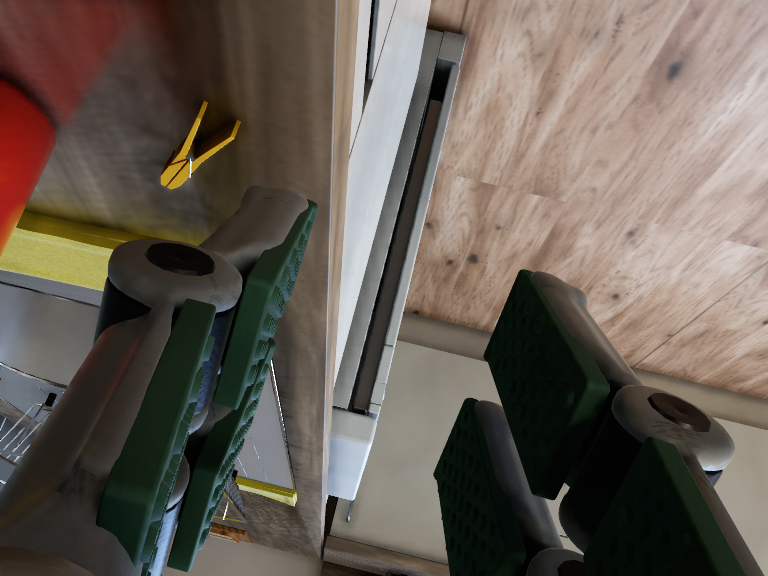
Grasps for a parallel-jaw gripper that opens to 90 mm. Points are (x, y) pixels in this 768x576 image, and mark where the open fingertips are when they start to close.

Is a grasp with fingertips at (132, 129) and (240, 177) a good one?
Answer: Yes

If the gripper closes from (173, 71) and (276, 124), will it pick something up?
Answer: No

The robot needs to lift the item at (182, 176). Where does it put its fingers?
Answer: [[160, 129], [229, 164]]

